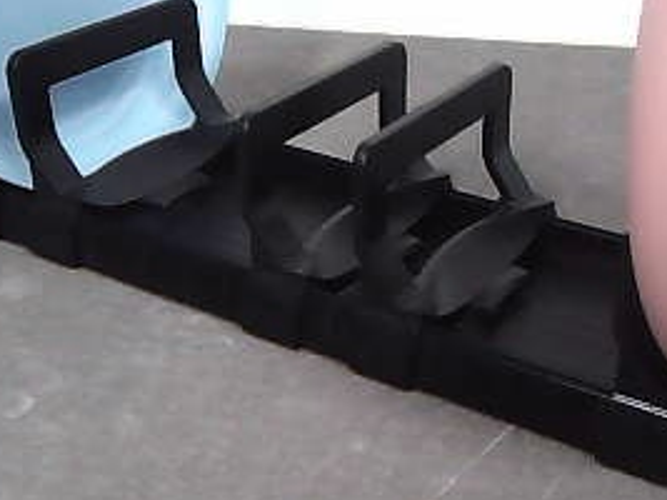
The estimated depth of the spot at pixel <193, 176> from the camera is 49.1cm.
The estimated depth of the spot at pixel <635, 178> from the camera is 27.0cm.
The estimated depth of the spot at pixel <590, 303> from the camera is 42.0cm.
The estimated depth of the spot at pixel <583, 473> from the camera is 33.5cm.
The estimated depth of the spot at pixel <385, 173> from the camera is 36.8cm.
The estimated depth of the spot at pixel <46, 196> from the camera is 44.3cm.
